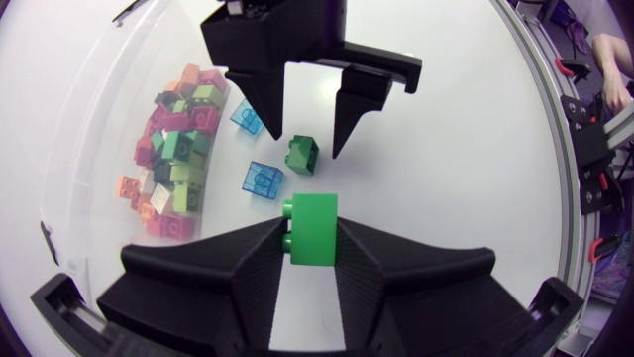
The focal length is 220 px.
Input: How far back from the lens is the bright green brick seen at (312, 230)? Report lengths in metres.
Output: Roughly 0.097 m.
Input: What's the depth of the spot at (160, 159) in this frame? Report lengths in metres.
Output: Estimated at 0.181 m.
Input: distance camera the dark green brick seen at (303, 155)
Report lengths in metres.
Output: 0.209 m, roughly.
Input: Looking at this photo, is the spot at (400, 209) or the spot at (340, 41) farther from where the picture was taken?
Output: It's the spot at (400, 209).
Input: Checking: how far is the spot at (496, 115) from my camera right now? Report lengths in metres.
Output: 0.199 m, roughly.
Input: How far is the spot at (248, 26) from where the picture was taken? Report lengths in metres.
Output: The depth is 0.079 m.
Input: Which object lies further away from the lens, the spot at (232, 109) or the spot at (276, 184)?
Output: The spot at (232, 109).
